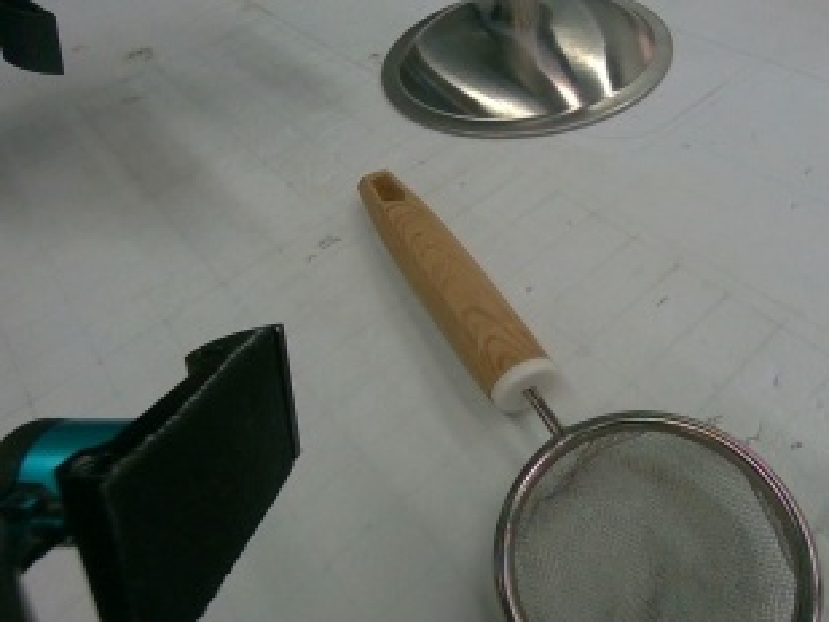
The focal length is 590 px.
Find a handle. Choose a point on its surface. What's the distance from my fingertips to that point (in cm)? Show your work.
Where the fingertips would meet: at (549, 355), depth: about 11.2 cm
Handle: at (489, 339), depth: about 16.4 cm
Ahead = object depth - fingertip depth = 16.4 - 11.2 = 5.2 cm
Right of the fingertips: about -1.3 cm
Down from the fingertips: about -0.1 cm
Total distance = sqrt(ahead^2 + right^2 + down^2) = sqrt(5.2^2 + (-1.3)^2 + (-0.1)^2) = 5.4 cm
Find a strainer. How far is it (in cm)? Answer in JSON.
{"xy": [655, 550], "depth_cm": 14.4}
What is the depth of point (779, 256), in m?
0.199
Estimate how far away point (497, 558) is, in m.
0.140
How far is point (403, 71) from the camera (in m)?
0.296
